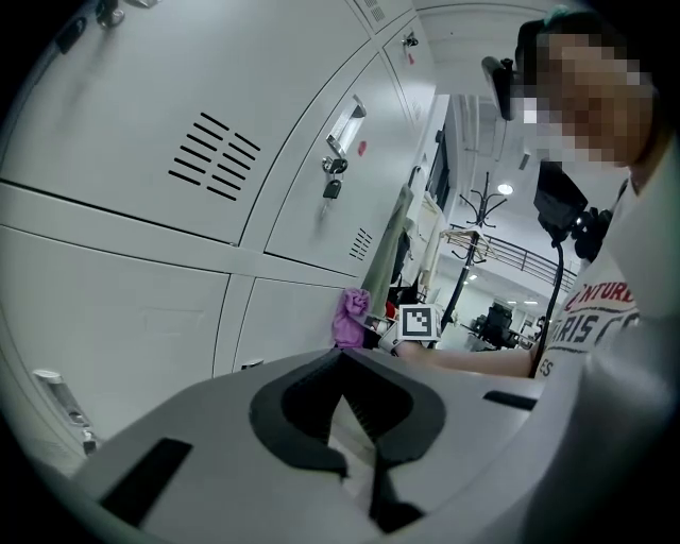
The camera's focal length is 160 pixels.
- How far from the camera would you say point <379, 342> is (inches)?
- About 11.4 in.
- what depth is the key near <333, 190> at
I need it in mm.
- About 184 mm.
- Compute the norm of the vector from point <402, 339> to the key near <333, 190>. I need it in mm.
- About 261 mm.
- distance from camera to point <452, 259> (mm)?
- About 5448 mm.
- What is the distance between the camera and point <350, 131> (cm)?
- About 19.9 cm.
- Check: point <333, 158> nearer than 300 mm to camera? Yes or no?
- Yes.
